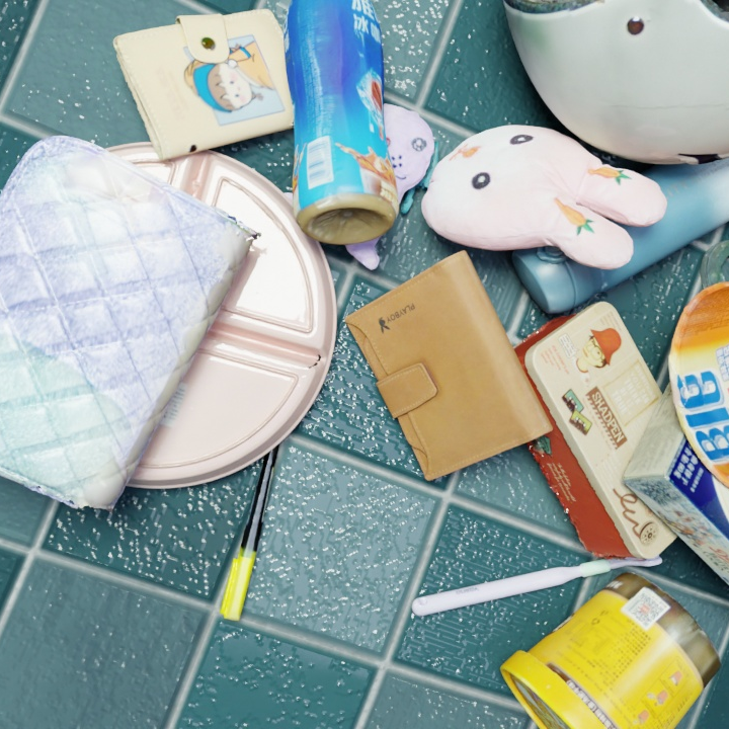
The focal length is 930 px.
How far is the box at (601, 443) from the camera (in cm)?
66.2
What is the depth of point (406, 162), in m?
0.616
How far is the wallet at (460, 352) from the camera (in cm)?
62.5
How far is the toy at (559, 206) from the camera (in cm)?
61.5
